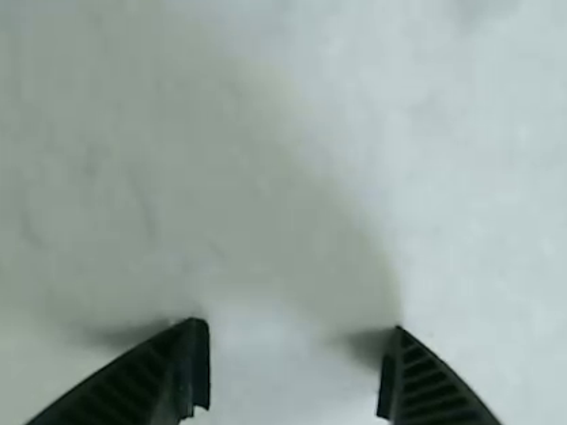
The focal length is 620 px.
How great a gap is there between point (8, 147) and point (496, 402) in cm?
12.0

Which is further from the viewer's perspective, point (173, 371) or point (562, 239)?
point (562, 239)

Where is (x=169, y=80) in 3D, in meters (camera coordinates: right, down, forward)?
(-0.021, -0.025, 0.115)

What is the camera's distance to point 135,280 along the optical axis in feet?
0.412

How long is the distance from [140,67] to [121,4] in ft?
0.036

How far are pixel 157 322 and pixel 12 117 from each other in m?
0.050

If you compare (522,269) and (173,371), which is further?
(522,269)

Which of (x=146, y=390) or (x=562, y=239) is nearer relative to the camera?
(x=146, y=390)

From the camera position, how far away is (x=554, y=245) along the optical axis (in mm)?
135

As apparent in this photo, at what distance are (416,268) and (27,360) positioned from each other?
8.5 cm

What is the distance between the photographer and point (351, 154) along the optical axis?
0.407 ft

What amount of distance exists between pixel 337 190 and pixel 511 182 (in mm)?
35

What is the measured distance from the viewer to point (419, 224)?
13.0 cm

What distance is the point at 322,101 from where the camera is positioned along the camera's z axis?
120 millimetres

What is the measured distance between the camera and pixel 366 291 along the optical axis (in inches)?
5.25

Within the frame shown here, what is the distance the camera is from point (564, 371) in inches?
5.74

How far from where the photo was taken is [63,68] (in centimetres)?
11.1

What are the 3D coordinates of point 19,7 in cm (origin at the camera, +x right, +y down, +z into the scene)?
(-4.6, -3.6, 10.7)

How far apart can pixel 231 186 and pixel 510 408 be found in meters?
0.084

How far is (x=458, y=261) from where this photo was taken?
0.134 meters

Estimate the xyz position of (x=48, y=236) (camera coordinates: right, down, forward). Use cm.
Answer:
(-4.7, 0.5, 12.0)
